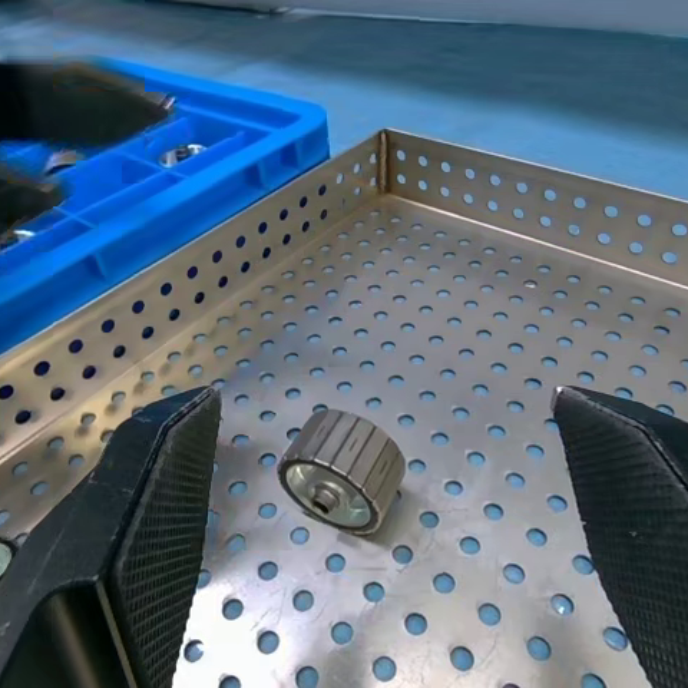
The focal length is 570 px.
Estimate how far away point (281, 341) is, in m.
0.263
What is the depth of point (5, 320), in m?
0.209
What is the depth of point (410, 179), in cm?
33.5
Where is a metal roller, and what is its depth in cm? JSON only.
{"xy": [343, 466], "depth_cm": 16.6}
